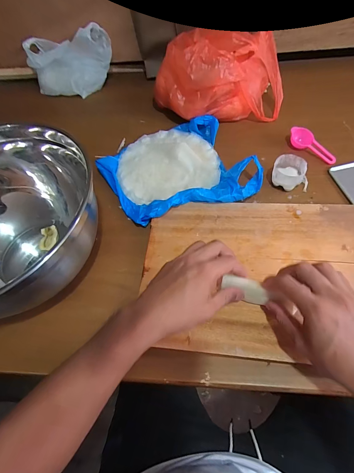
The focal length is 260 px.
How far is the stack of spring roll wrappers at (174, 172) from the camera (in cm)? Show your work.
Opposite edges: (117, 179), (217, 153)
True span parallel to the image plane ≈ 21.7 cm
Span in pixels = √((217 − 117)² + (179 − 153)²) = 103 px
Distance from the camera = focal length × true span / span in pixels = 260 × 21.7 / 103 = 54.8 cm
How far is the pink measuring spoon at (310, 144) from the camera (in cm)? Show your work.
Opposite edges: (289, 135), (335, 158)
True span parallel to the image plane ≈ 10.4 cm
Span in pixels = √((335 − 289)² + (158 − 135)²) = 51 px
Distance from the camera = focal length × true span / span in pixels = 260 × 10.4 / 51 = 53.0 cm
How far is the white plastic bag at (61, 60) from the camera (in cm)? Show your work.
Opposite edges: (22, 47), (111, 47)
True span parallel to the image plane ≈ 24.4 cm
Span in pixels = 111 − 22 = 89 px
Distance from the camera = focal length × true span / span in pixels = 260 × 24.4 / 89 = 71.3 cm
